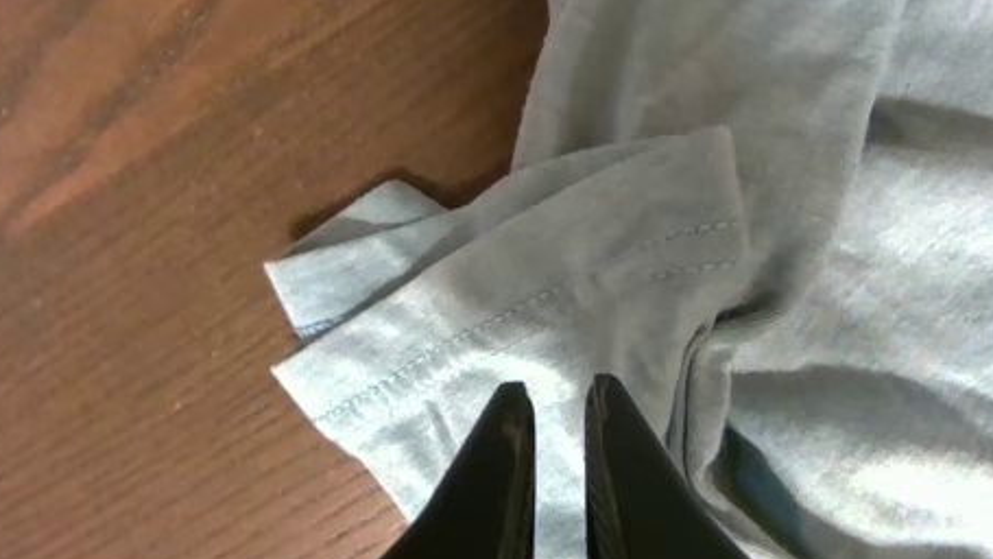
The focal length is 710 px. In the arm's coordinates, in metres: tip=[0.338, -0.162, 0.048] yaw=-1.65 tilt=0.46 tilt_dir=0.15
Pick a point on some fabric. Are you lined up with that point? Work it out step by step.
Fabric: pixel (869, 210)
Spot straight below the gripper: (582, 352)
Error right in the picture ≈ 0.056 m
Error up in the picture ≈ 0.030 m
Picture right, in the arm's axes = (cos(yaw), sin(yaw)) = (cos(-1.65), sin(-1.65)) = (-0.079, -0.997)
Picture up, in the arm's axes = (-sin(yaw), cos(yaw)) = (0.997, -0.079)
Move = error right · picture right + error up · picture up = 0.056 · (-0.079, -0.997) + 0.030 · (0.997, -0.079) = (0.025, -0.058) m
Target = tip + move = (0.338, -0.162) + (0.025, -0.058) = (0.363, -0.220) m
Length of the move = √(0.025² + (-0.058)²) = 0.063 m
Lined up (within 0.02 m)? 0.063 ≥ 0.02, so no
